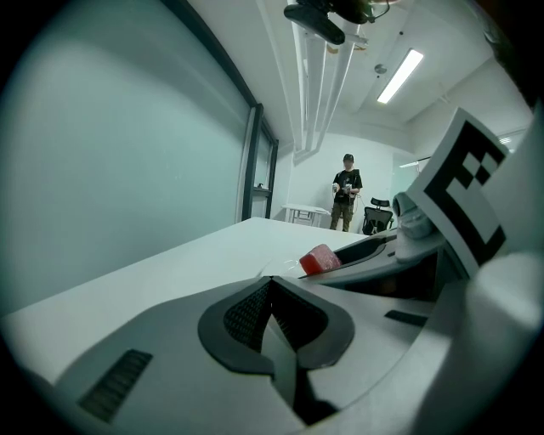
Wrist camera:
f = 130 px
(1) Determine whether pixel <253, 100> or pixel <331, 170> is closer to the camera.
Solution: pixel <253, 100>
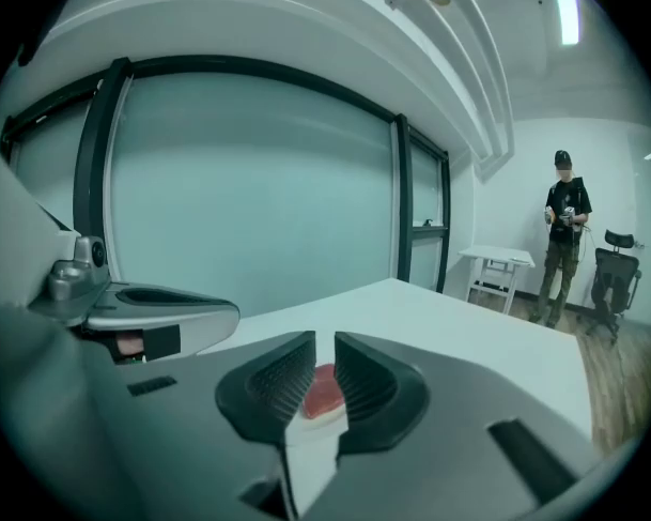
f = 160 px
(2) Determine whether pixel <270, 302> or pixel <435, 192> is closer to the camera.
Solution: pixel <270, 302>
